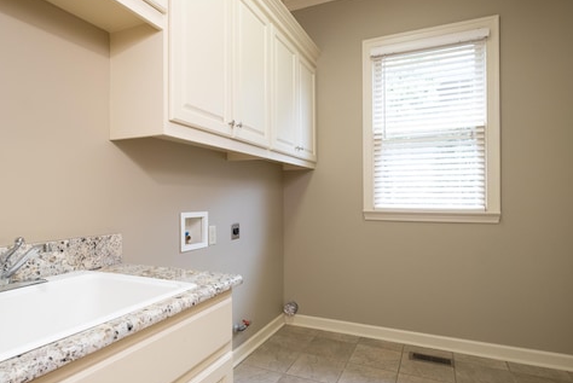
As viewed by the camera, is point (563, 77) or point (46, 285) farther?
point (563, 77)

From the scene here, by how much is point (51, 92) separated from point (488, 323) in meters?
2.85

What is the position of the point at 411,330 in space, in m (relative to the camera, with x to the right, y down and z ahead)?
(0.94, 1.06, 2.56)

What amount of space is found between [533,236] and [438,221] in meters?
0.57

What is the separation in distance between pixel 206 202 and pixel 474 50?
213cm

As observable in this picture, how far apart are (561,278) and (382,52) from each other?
1.97 metres

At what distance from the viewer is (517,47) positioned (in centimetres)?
236

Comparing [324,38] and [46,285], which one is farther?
[324,38]

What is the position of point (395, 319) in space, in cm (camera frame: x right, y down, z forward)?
(84, 99, 260)

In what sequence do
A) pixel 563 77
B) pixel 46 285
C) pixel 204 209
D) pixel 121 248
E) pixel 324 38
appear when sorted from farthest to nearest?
pixel 324 38
pixel 563 77
pixel 204 209
pixel 121 248
pixel 46 285

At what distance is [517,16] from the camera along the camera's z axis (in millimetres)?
2367

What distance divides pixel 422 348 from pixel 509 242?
3.17 feet

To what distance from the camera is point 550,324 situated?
2260mm

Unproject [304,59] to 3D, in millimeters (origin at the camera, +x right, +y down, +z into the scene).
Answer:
(124, -998, 2599)

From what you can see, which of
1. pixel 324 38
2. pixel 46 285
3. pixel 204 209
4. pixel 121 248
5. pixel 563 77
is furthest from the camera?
pixel 324 38

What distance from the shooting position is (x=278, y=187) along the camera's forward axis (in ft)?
9.39

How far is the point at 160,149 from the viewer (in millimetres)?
1573

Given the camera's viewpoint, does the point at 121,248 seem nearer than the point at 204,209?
Yes

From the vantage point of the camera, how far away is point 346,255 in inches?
108

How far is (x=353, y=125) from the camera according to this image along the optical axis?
8.98 feet

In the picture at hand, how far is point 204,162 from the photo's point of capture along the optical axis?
1895 millimetres

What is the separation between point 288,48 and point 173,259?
5.16 ft

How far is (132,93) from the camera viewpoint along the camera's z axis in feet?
4.26
